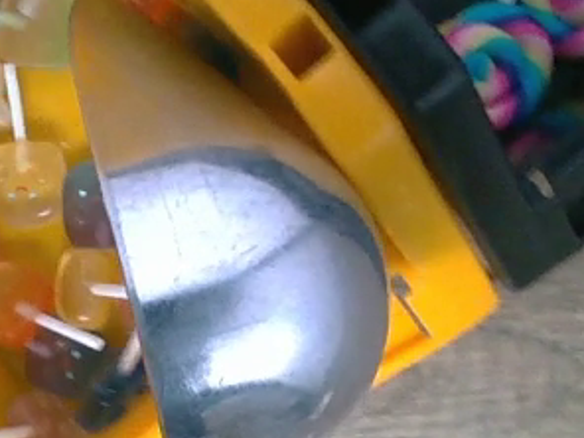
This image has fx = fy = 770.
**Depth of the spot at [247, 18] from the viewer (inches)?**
Roughly 4.5 inches

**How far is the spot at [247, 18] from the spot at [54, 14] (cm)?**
Roughly 8.2 centimetres

